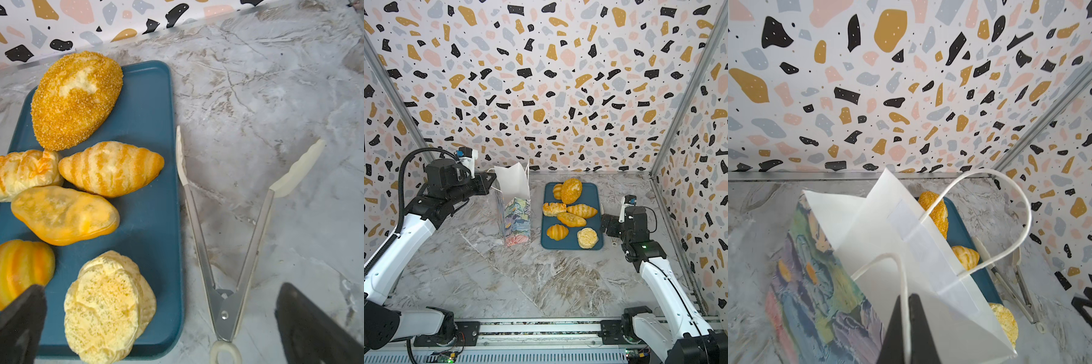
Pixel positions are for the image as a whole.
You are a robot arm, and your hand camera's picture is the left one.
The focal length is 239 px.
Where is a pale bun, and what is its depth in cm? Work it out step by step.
Location: (106, 307)
Edges: (71, 286), (142, 333)
Size in pixels = sqrt((142 - 71)**2 + (333 - 286)**2) = 85 px
Physical size ~ 7.9 cm
Distance from the camera = focal length * physical size / size in pixels = 239 * 7.9 / 85 = 22.2 cm
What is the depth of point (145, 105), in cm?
37.5
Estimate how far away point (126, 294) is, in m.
0.210
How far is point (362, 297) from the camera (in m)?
0.221
